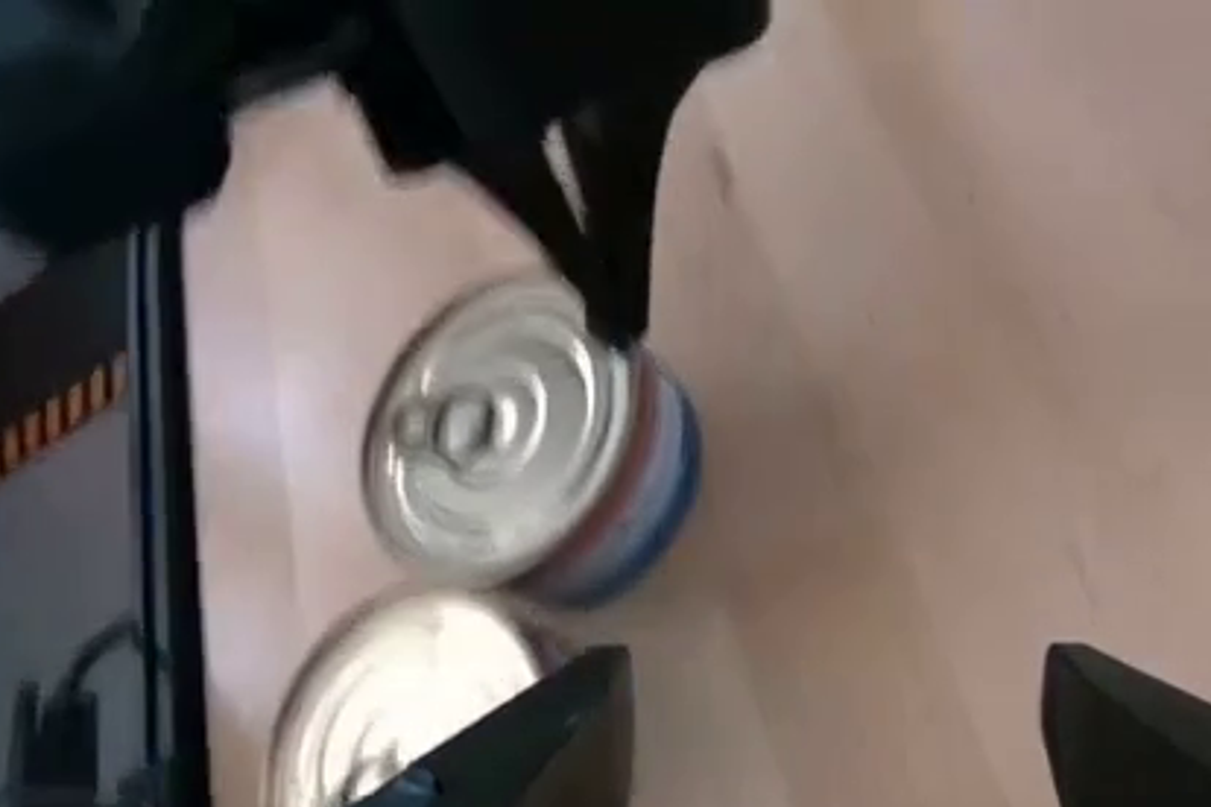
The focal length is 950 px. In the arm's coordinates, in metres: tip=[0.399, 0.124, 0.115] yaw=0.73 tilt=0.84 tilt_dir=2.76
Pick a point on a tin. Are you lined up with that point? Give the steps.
Tin: at (530, 472)
Going straight down, the gripper lands at: (1020, 790)
Offset right in the image ≈ -0.103 m
Offset up in the image ≈ 0.076 m
Image right, in the arm's axes = (cos(yaw), sin(yaw)) = (cos(0.73), sin(0.73)) = (0.745, 0.667)
Image up, in the arm's axes = (-sin(yaw), cos(yaw)) = (-0.667, 0.745)
Move = offset right × image right + offset up × image up = -0.103 × (0.745, 0.667) + 0.076 × (-0.667, 0.745) = (-0.127, -0.012) m
Goal = tip + move = (0.399, 0.124) + (-0.127, -0.012) = (0.272, 0.112) m
Distance to move = √((-0.127)² + (-0.012)²) = 0.128 m
Lined up (within 0.02 m)? 0.128 ≥ 0.02, so no
